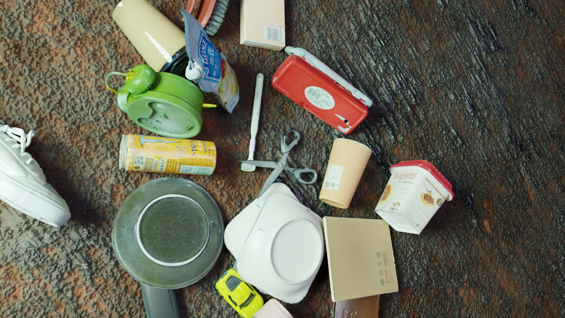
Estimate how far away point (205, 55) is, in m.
0.62
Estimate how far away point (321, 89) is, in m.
0.76
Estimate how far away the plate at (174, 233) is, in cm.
64.5
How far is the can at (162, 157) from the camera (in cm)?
65.2
